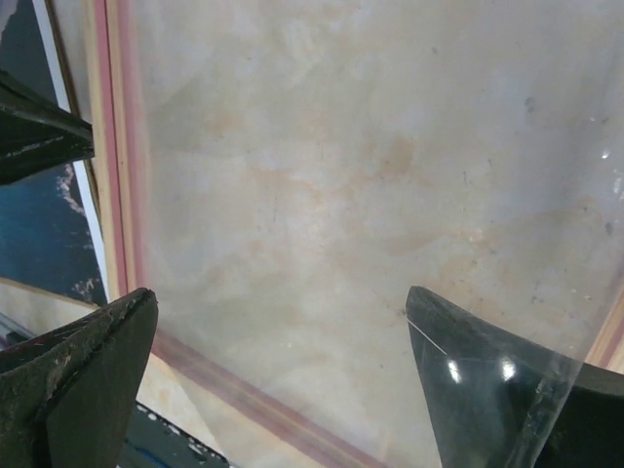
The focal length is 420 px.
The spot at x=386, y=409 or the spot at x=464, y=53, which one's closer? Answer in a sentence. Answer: It's the spot at x=464, y=53.
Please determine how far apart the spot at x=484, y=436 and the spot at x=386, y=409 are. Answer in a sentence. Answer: The distance is about 16.8 centimetres.
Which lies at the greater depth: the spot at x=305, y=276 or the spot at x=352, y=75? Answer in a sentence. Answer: The spot at x=305, y=276 is deeper.
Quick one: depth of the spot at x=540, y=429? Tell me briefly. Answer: Estimated at 7.3 centimetres.
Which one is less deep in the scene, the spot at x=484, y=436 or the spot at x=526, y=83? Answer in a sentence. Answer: The spot at x=484, y=436 is nearer.
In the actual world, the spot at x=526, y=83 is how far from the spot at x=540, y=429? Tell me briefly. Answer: Close to 13.8 centimetres.
